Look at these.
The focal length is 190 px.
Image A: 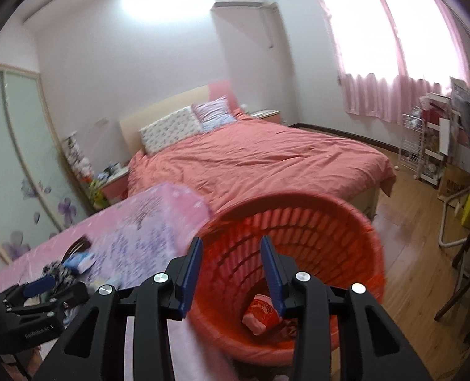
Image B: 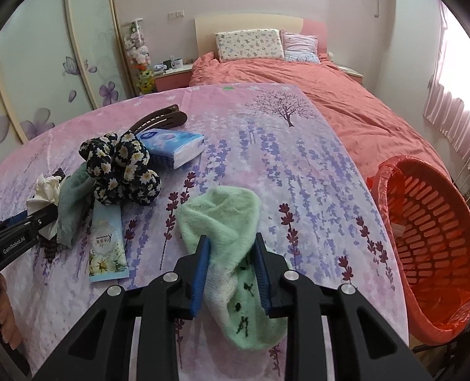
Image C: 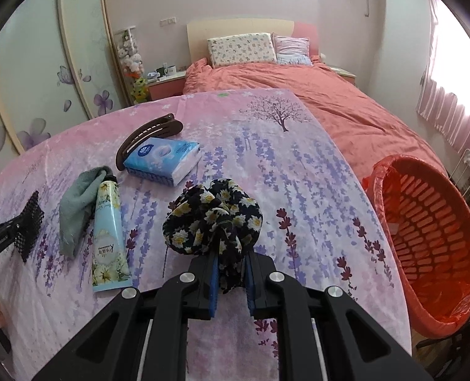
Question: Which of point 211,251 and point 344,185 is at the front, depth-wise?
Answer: point 211,251

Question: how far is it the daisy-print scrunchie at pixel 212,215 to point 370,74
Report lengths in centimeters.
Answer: 340.5 centimeters

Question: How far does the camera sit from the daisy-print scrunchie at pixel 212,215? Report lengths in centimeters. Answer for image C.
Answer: 10.4 centimeters

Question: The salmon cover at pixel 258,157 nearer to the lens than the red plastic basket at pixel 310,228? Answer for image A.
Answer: no

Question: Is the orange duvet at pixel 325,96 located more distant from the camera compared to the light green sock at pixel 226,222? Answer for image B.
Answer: yes

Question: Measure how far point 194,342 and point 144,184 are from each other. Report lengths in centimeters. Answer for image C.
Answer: 15.8 centimeters

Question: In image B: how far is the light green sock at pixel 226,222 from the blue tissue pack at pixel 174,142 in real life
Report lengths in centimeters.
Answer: 10.0 centimeters

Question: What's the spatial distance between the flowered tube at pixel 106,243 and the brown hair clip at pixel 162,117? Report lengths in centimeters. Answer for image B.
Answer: 17.1 centimeters

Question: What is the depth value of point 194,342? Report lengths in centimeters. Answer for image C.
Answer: 8.9 centimeters

